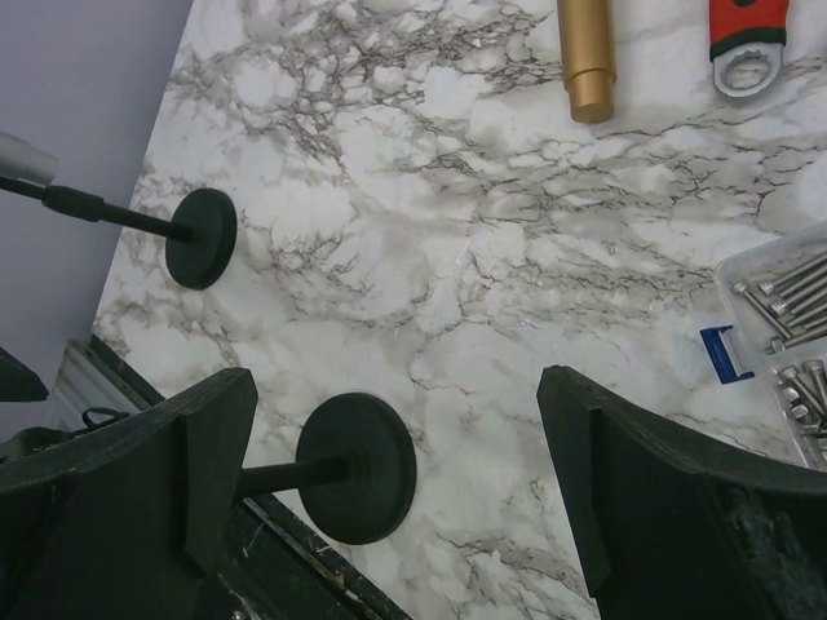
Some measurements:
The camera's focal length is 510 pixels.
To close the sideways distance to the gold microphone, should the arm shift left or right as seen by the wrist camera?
Right

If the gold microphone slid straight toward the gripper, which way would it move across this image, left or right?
Left

